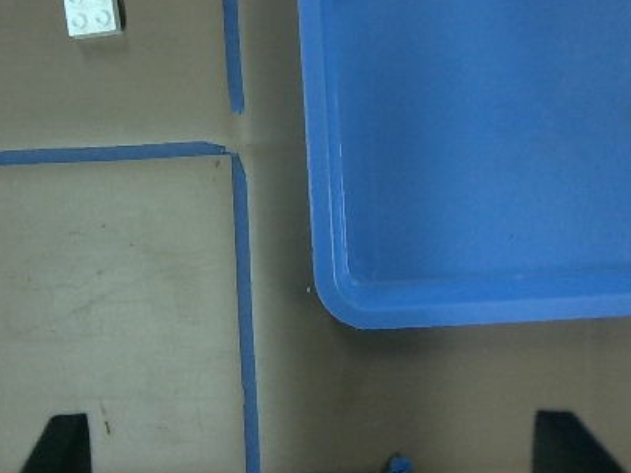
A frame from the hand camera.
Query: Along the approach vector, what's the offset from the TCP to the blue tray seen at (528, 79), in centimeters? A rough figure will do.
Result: 35 centimeters
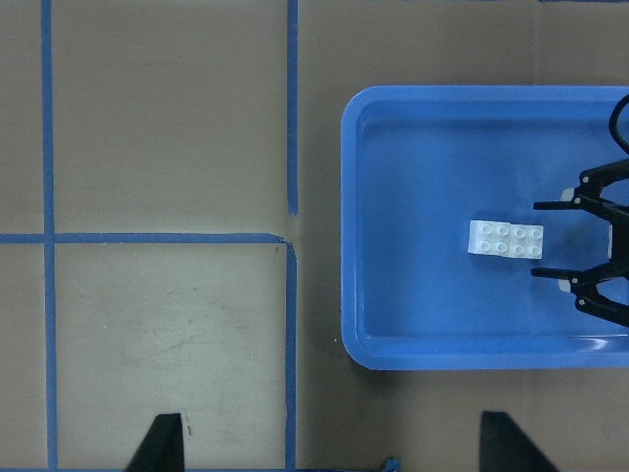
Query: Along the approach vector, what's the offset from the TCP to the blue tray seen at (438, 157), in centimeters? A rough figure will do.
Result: 34 centimeters
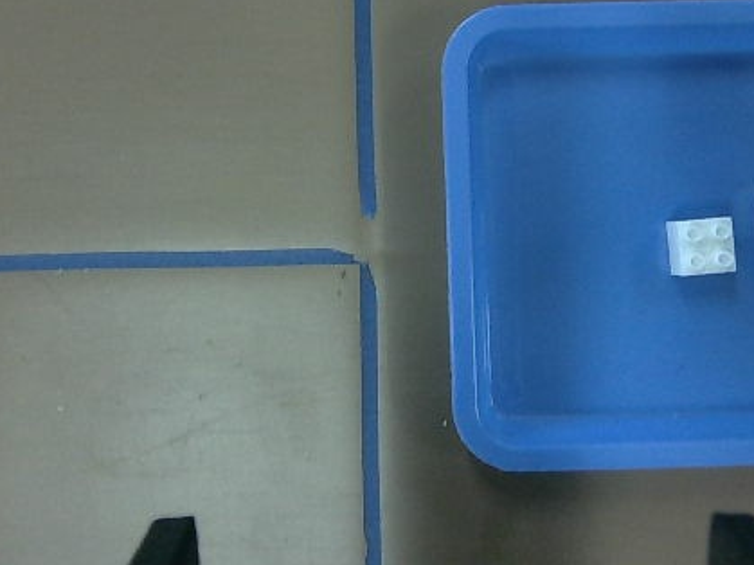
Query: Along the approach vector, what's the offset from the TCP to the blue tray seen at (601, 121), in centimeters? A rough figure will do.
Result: 35 centimeters
